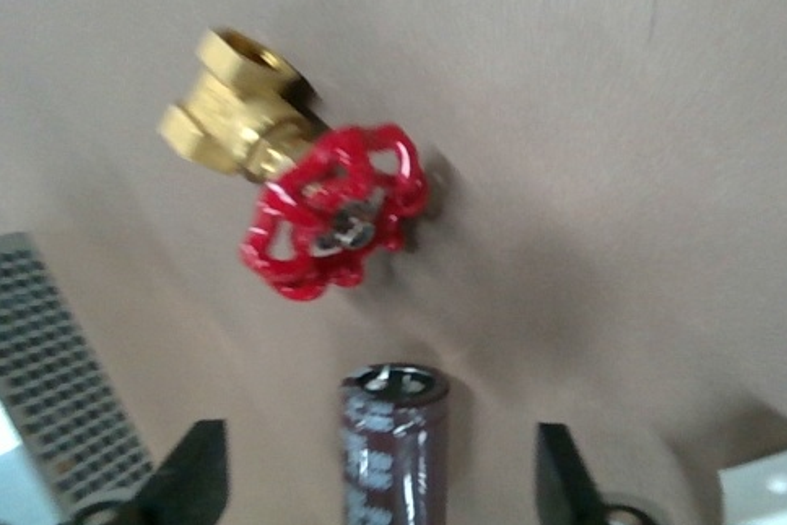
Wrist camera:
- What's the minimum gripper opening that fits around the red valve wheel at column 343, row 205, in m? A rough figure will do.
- 0.05m
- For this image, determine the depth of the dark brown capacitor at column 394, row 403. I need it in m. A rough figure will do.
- 0.16m
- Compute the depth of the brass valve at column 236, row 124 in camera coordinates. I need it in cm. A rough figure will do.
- 17cm
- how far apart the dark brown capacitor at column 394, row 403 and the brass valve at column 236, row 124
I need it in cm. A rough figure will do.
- 8cm
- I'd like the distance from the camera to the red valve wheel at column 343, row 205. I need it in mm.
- 145mm
